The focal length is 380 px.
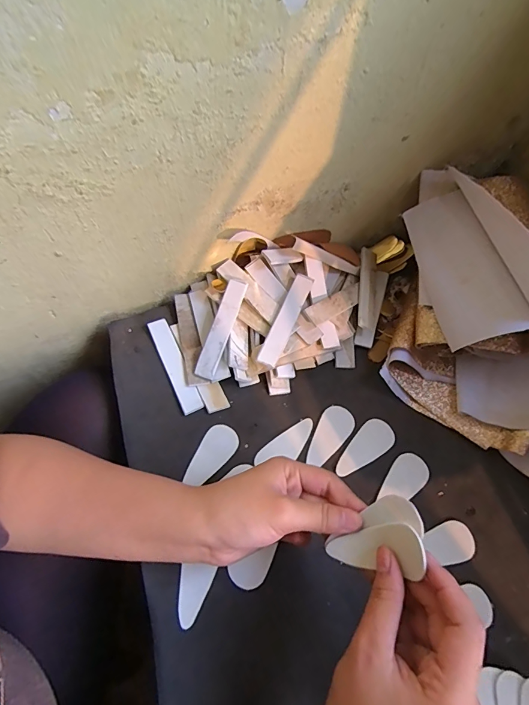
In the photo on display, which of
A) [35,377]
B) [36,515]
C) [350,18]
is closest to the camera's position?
[350,18]

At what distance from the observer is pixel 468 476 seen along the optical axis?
14.31 inches

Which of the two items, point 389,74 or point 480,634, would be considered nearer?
point 480,634

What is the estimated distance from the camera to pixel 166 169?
300 mm

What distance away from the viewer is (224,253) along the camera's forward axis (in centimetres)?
40.8

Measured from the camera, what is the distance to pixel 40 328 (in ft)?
1.363

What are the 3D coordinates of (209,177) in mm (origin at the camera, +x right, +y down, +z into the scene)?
(-46, -146, 319)

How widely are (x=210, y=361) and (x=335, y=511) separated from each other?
0.184 m

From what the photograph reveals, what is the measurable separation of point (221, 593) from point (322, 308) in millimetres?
272

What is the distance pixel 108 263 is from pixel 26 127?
136 millimetres

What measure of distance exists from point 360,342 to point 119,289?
0.263 metres

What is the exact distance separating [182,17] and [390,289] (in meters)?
0.327

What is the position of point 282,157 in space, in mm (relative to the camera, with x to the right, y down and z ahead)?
(15, -165, 326)

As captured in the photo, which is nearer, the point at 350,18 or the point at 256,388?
the point at 350,18

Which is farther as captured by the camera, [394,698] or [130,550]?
[130,550]

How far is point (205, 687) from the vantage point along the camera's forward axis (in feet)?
0.932

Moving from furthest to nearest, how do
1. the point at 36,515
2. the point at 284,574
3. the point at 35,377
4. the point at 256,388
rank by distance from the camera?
1. the point at 35,377
2. the point at 256,388
3. the point at 284,574
4. the point at 36,515

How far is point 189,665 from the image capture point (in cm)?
28.9

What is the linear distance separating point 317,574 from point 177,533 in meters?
0.134

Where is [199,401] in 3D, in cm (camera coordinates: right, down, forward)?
(-6.4, 4.8, 37.7)

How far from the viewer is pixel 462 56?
0.986ft

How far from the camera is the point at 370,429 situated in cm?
37.8

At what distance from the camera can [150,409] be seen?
1.214 feet
